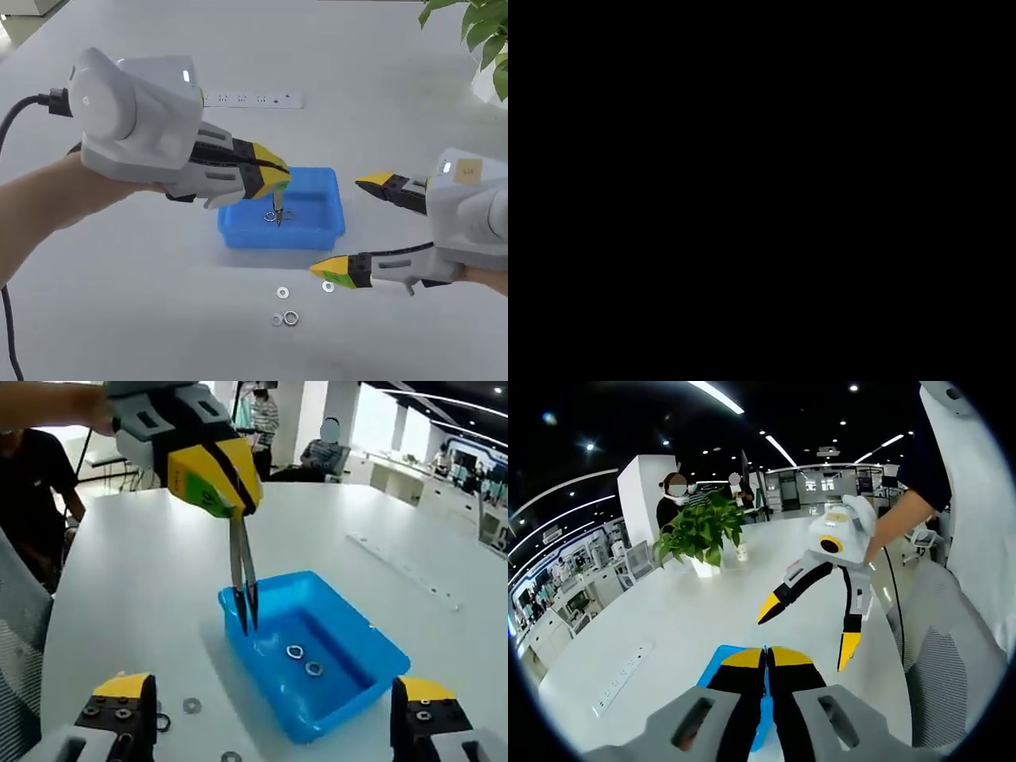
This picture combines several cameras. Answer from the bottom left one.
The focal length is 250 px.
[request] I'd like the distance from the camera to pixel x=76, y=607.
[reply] 27.5 cm.
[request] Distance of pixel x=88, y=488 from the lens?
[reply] 325.2 cm.
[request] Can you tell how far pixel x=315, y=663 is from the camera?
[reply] 24.1 cm.
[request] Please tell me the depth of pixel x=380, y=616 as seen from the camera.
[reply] 31.2 cm.
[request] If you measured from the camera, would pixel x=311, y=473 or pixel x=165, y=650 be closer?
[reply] Pixel x=165, y=650.
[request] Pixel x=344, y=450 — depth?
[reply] 219.6 cm.
